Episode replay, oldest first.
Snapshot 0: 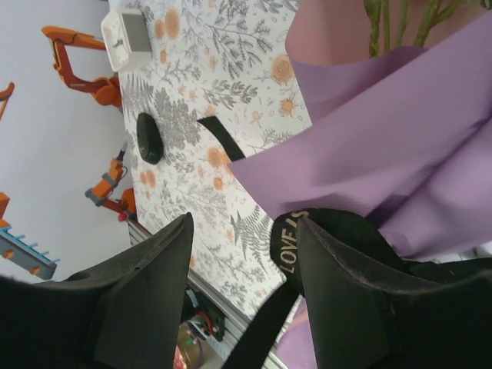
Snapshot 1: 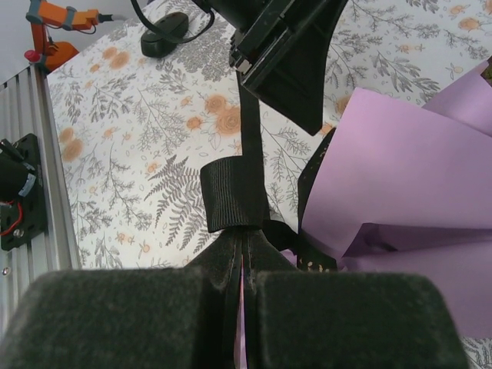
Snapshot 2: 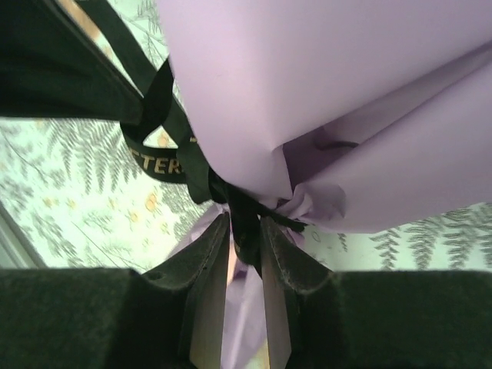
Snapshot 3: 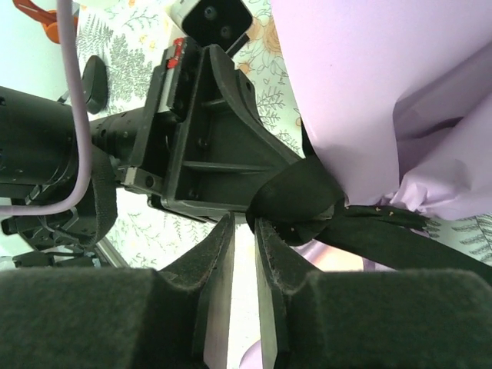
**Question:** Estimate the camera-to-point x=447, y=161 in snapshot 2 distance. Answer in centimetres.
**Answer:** 12.8 cm

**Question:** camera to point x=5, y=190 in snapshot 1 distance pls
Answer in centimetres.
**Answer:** 42.1 cm

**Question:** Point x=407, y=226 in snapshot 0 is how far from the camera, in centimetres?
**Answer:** 19.6 cm

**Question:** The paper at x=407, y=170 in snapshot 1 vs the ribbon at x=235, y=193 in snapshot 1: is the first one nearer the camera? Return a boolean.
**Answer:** false

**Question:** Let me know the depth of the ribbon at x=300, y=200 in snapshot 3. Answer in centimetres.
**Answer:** 14.1 cm

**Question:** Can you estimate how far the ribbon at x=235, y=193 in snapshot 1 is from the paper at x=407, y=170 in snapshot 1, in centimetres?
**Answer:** 11.3 cm

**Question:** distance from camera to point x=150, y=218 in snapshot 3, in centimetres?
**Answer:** 44.0 cm

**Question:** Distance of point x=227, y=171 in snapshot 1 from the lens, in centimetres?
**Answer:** 12.0 cm

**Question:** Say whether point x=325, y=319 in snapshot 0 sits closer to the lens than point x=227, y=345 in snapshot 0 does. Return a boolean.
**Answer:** true

